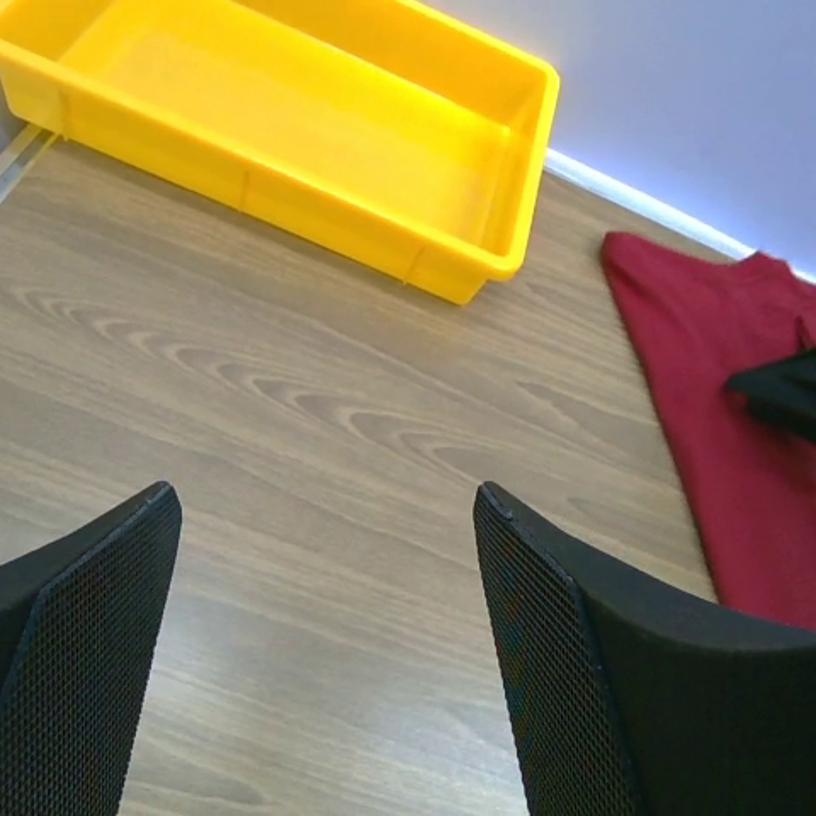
Q: Tell the distance of the fingers tips to the red fabric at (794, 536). Answer in mm. Just the number.
A: 448
